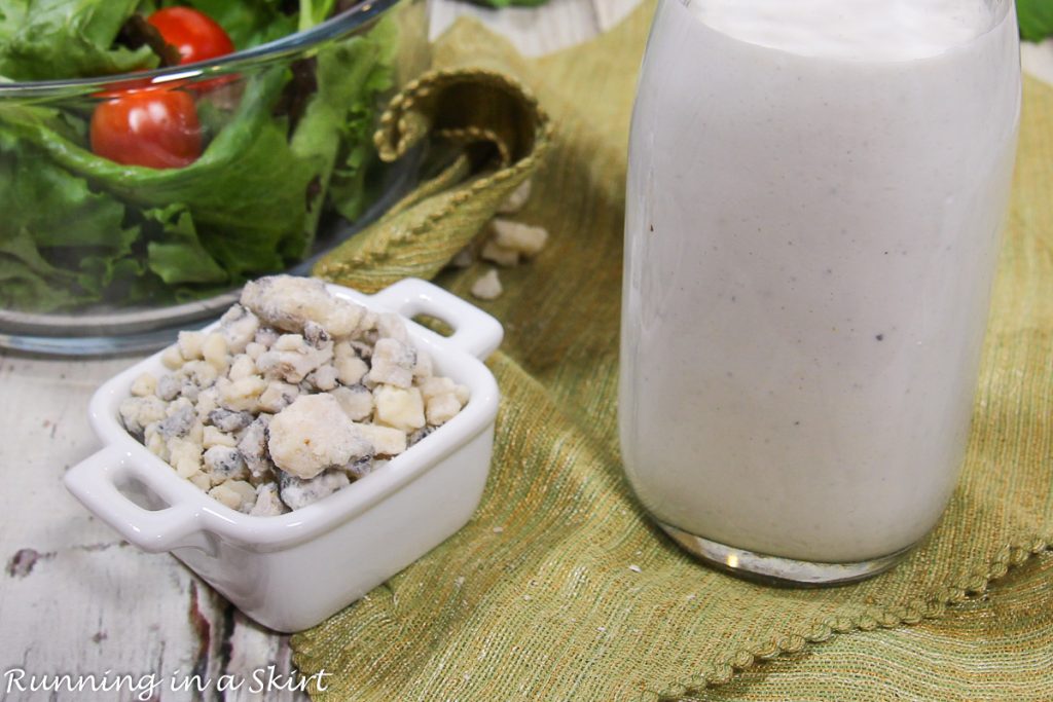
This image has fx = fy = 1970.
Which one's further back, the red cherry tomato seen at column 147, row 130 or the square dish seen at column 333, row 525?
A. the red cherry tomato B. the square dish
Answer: A. the red cherry tomato
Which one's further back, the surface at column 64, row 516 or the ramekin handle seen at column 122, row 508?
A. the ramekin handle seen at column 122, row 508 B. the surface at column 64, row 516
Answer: B. the surface at column 64, row 516
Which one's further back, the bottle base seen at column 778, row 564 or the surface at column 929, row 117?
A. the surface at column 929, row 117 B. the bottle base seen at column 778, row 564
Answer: B. the bottle base seen at column 778, row 564
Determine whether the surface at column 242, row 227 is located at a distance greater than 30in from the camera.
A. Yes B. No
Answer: B. No
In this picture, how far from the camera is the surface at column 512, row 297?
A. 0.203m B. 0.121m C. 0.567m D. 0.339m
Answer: C. 0.567m
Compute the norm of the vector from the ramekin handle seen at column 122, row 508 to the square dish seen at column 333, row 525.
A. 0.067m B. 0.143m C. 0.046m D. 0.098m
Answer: C. 0.046m
